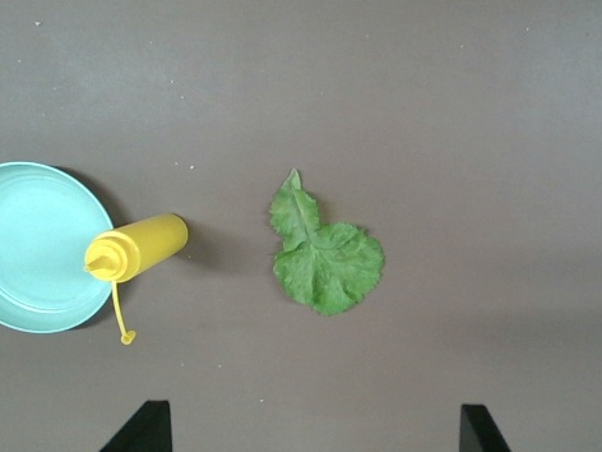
- What side-to-side motion aligns the claw with the yellow squeeze bottle at (121, 253)?
- Left by 19 cm
- How much further along its pointing direction must the tool tip go to reach the level of the yellow squeeze bottle at (121, 253)?
- 27 cm
- distance from fingertips to the yellow strap at (126, 336)?
- 37 cm
- Along the gripper's forward direction, how far do the fingertips have left to the green lettuce leaf at (328, 266)?
- 41 cm
- Does the direction the gripper faces take it within 4.5 cm of the green lettuce leaf at (328, 266)? (Y/N)
- Y
